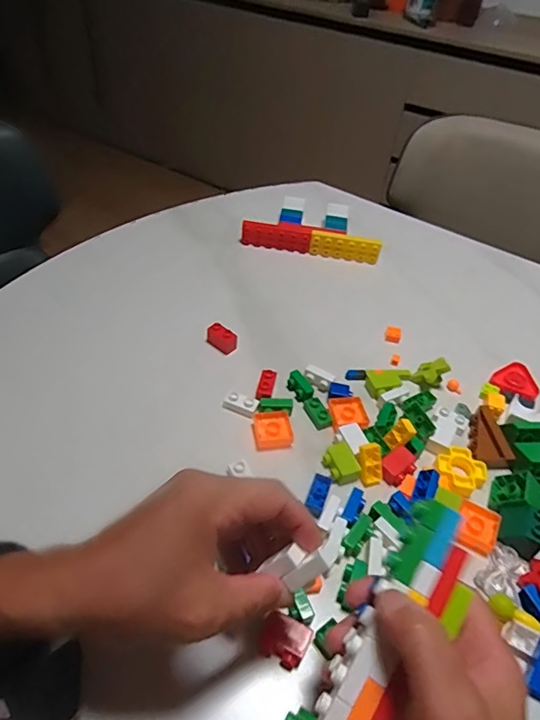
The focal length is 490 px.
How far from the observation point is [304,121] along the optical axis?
5.394 feet

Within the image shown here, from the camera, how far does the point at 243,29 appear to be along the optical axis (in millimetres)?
1344

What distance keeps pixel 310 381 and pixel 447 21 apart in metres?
2.044

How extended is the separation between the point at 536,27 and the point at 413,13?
45.6 cm

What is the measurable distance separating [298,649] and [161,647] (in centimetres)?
8.9

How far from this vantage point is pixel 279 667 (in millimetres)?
319

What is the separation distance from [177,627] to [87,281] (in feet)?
1.803

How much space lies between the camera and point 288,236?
0.669 metres

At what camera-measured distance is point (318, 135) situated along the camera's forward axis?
169.5cm

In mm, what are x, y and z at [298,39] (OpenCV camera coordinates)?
(83, -921, 1408)

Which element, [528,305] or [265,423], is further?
[528,305]

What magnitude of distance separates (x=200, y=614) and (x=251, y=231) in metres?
0.524

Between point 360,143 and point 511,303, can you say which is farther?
point 360,143

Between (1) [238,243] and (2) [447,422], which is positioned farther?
(1) [238,243]

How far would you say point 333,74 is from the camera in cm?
152.1

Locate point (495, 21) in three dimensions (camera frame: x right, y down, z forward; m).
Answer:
(0.822, -1.230, 1.780)

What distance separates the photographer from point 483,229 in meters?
1.118

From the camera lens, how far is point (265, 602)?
0.870 ft

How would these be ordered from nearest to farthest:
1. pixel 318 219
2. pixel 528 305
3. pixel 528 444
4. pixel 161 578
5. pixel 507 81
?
pixel 161 578 → pixel 528 444 → pixel 528 305 → pixel 318 219 → pixel 507 81

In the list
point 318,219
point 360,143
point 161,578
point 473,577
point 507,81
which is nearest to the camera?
point 161,578

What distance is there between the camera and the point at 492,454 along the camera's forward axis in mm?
442

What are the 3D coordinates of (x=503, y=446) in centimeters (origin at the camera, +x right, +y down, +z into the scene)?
(21.8, 8.0, 45.6)

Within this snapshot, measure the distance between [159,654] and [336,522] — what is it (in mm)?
153
